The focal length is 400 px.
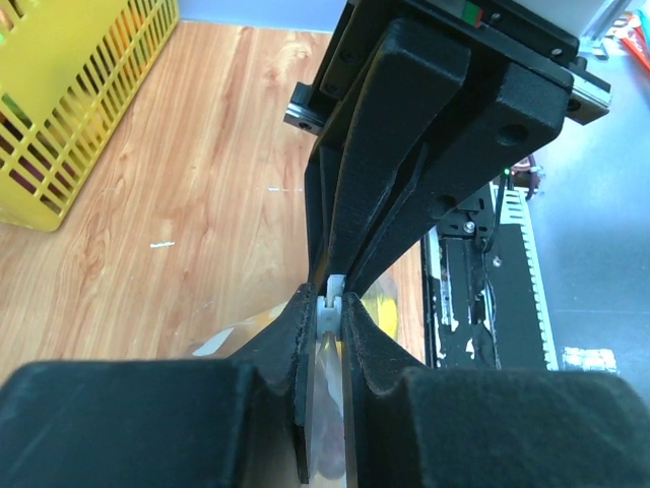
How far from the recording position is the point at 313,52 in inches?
23.28

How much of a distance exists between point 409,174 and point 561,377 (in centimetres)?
9.5

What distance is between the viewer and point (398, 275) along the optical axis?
17.70 inches

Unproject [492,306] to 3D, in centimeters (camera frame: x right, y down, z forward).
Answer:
(17.8, 6.5, 43.8)

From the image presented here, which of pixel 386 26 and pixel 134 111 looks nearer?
pixel 386 26

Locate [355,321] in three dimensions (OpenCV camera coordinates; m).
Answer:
(0.007, 0.021, 0.110)

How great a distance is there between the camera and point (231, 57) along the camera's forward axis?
22.68 inches

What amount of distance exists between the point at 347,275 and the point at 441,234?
13.55 inches

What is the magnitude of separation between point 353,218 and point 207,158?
16.20 inches

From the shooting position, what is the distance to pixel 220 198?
1.559 ft

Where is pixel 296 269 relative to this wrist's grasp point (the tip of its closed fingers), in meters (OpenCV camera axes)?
(-0.039, 0.006, 0.294)

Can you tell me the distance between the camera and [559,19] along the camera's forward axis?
10.1 centimetres

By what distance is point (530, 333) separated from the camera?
16.81 inches

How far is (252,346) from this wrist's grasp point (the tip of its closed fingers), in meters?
0.061

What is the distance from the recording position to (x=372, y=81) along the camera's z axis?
0.324 feet

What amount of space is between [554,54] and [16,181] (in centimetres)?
42.6

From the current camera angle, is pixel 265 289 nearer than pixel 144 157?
Yes

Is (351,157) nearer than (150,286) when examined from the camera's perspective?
Yes

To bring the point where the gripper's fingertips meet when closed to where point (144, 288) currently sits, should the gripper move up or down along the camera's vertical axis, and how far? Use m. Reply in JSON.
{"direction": "down", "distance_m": 0.025}

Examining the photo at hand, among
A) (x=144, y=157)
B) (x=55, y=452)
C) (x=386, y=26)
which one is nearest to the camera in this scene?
(x=55, y=452)

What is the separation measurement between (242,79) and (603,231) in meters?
0.520

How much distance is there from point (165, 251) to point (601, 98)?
1.391 ft

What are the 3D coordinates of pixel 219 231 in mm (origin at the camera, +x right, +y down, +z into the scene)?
(-128, -19, 457)

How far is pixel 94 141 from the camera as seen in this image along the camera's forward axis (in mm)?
458

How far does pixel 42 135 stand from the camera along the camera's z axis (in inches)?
14.69

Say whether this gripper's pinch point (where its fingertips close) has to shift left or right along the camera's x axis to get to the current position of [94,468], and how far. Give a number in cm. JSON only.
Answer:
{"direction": "left", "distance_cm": 1.7}

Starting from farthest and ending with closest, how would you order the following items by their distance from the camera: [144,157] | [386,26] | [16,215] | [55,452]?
[144,157] → [16,215] → [386,26] → [55,452]
